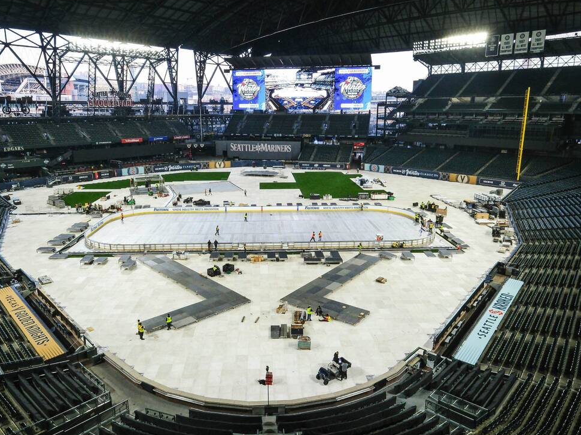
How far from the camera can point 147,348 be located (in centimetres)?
2231

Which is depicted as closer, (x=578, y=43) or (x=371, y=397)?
(x=371, y=397)

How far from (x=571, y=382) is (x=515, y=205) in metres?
39.1

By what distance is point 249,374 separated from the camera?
2034 cm

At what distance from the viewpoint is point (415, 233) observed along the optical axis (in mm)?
43769

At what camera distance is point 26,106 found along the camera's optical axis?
75181 mm

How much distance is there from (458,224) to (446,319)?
77.5 feet

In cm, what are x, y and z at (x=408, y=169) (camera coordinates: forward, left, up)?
(8051, -2262, 913)

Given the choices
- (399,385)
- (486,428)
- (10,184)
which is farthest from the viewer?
(10,184)

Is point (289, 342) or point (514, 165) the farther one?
point (514, 165)

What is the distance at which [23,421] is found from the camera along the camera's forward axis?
50.3 ft

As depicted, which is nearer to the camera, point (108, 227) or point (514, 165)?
point (108, 227)

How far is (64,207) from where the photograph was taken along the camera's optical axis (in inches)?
2116

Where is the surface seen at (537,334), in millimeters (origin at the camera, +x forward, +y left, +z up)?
(22523, -12968, -6178)

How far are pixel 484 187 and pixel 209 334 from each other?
58.6m

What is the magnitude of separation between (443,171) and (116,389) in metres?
69.7

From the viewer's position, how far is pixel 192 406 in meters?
18.1

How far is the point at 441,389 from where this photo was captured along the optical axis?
712 inches

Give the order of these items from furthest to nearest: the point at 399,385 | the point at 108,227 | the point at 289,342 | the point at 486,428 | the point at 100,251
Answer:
the point at 108,227 > the point at 100,251 > the point at 289,342 > the point at 399,385 > the point at 486,428

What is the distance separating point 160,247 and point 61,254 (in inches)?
334

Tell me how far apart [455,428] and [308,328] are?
10424mm

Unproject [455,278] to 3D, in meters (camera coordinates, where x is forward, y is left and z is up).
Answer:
(32.16, -12.45, -4.65)

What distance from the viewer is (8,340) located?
21.1 m
